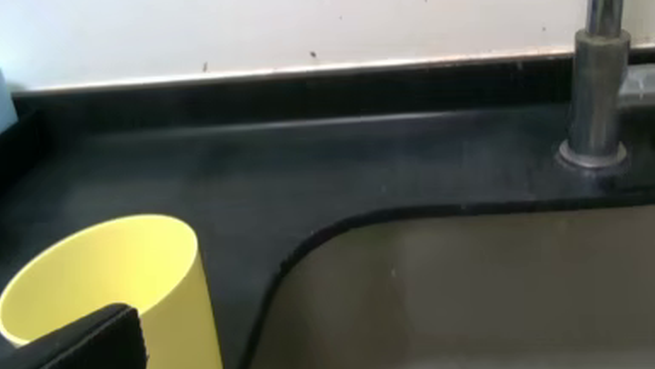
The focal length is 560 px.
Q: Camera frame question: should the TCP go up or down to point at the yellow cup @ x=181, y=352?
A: down
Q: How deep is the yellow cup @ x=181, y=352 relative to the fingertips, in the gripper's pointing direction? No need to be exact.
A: 0.09 m
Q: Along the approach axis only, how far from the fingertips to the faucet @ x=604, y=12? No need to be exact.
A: 0.30 m
